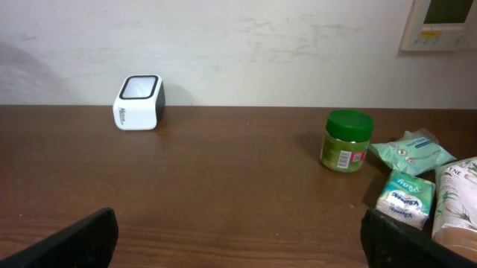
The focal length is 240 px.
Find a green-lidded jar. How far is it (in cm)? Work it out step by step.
Pixel: (350, 123)
Edge pixels: (338, 171), (353, 110)
Apparent size = sqrt((353 - 338)**2 + (171 - 110)**2) = 63 px
Real size ~ 9.9 cm
Distance = focal length * real size / apparent size = 240 * 9.9 / 63 = 37.7 cm
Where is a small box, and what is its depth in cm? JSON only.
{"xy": [139, 103], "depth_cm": 50.3}
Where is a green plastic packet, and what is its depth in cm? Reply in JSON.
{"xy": [413, 155], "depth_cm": 36.6}
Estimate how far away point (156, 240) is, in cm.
28.7
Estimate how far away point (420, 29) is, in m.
0.51
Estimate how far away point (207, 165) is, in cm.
41.4
